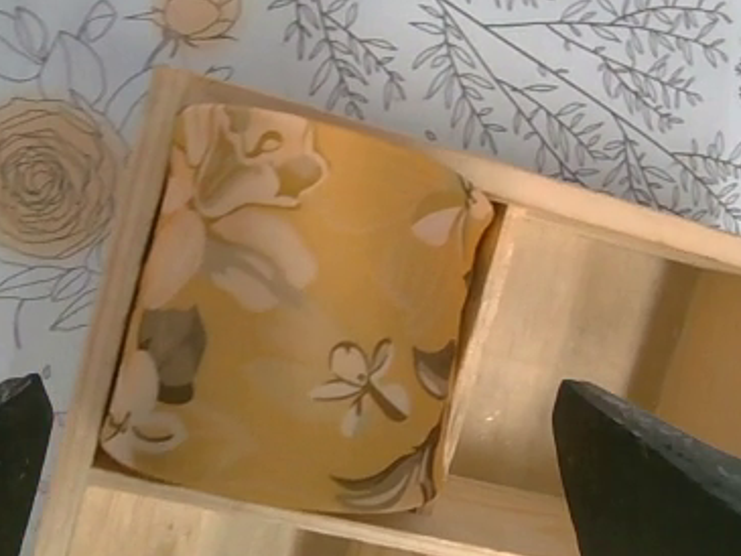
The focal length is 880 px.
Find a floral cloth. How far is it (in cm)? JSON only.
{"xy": [317, 230], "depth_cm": 14.7}
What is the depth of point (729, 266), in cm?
18.7
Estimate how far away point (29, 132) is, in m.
0.21
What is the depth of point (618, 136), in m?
0.23
